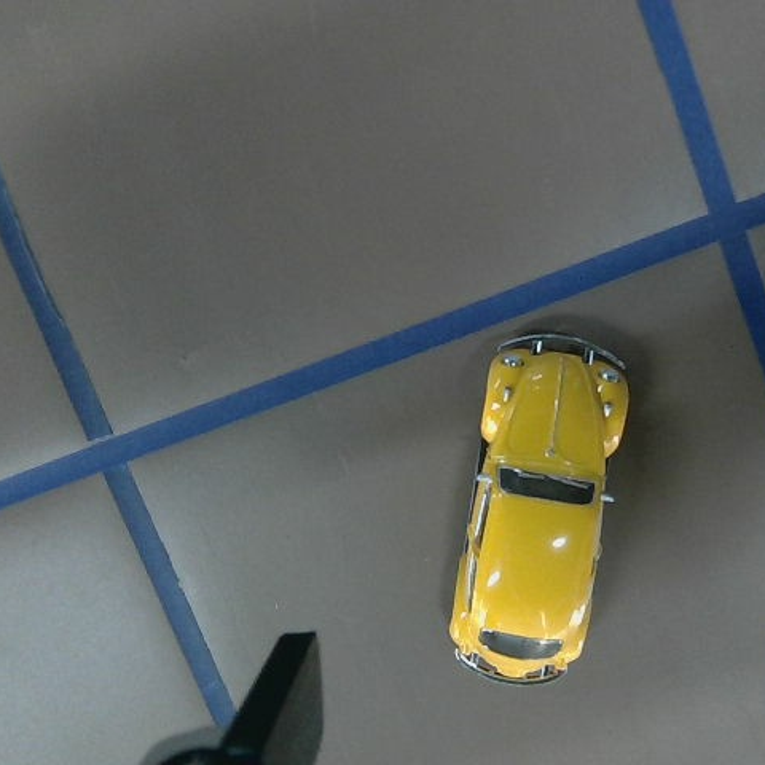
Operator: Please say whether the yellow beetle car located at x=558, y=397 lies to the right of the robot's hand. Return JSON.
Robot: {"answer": true}
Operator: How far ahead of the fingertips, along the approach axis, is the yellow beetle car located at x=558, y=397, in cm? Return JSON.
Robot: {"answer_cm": 6.7}
